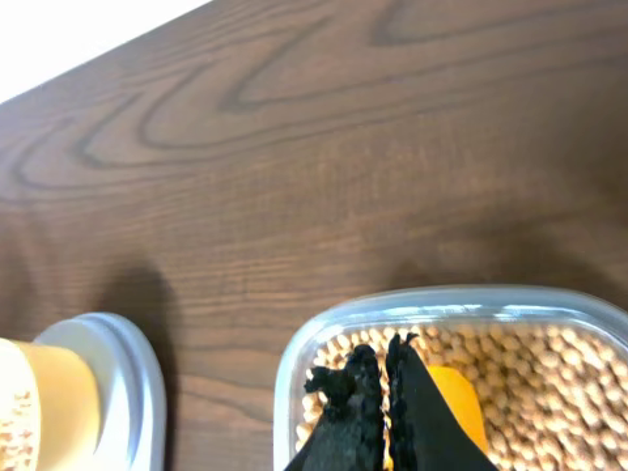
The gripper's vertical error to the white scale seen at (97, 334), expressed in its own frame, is 4.9 inches down.
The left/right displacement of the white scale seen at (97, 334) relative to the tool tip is 8.0 inches left.
